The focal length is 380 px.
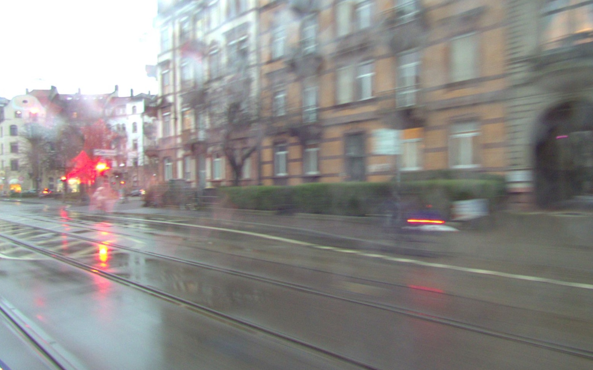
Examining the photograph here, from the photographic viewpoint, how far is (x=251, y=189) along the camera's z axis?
1788 cm

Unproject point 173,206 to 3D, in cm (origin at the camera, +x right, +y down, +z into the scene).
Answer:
(-735, 128, 2304)

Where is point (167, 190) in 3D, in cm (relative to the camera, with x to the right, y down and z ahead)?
(-836, 36, 2497)

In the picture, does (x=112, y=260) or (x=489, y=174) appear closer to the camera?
(x=489, y=174)

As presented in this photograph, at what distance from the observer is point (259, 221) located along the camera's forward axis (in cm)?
1374

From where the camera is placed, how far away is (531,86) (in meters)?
14.3

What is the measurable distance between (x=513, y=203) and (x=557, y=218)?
3467 millimetres

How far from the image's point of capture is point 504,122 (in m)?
15.1

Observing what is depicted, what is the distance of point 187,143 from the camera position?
1188 inches

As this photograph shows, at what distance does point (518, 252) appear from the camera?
7251 millimetres

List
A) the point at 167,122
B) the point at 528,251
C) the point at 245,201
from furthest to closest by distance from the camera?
the point at 167,122
the point at 245,201
the point at 528,251

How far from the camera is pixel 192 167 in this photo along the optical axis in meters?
30.9

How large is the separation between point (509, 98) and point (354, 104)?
746 cm

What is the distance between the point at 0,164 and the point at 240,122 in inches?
3360

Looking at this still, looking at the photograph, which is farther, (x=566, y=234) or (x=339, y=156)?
(x=339, y=156)

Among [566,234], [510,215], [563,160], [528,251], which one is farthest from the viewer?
[563,160]

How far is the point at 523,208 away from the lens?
13735mm

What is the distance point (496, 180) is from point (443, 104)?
184 inches

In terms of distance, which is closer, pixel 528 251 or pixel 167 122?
pixel 528 251

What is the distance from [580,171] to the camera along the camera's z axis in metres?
28.6

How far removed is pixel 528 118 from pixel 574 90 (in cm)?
167

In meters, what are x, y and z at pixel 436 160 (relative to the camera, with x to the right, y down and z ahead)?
(6.30, -1.08, 17.01)

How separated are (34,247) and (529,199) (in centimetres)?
1607
